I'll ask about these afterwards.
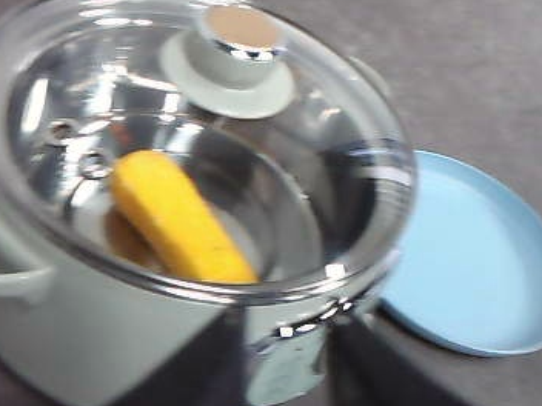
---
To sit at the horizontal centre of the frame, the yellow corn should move right.
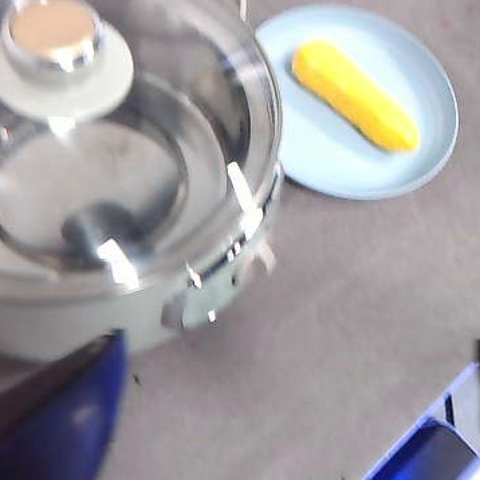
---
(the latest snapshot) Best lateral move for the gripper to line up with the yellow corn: right.
